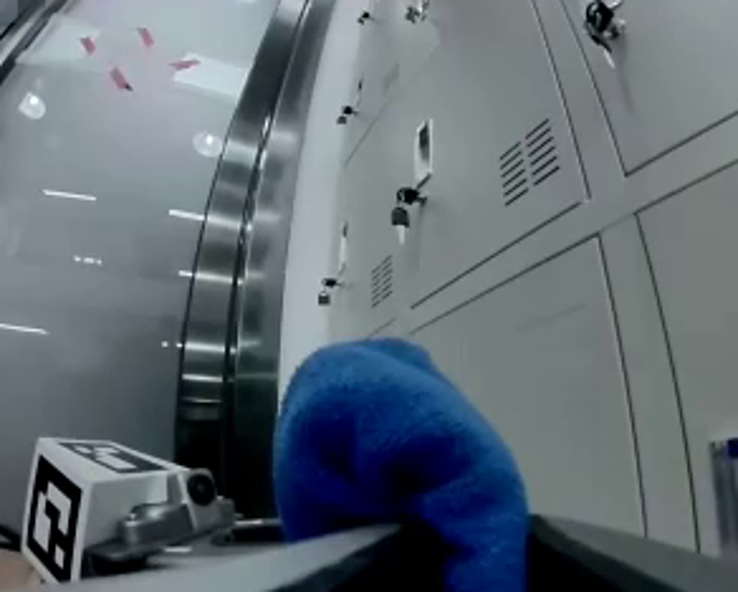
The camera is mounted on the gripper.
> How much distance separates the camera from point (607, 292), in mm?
213 millimetres
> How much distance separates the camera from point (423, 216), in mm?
475 millimetres
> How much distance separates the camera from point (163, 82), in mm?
1101 millimetres
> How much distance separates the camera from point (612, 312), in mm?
207 millimetres
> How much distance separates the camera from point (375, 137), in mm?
729 millimetres
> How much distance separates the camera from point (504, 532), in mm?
78 millimetres
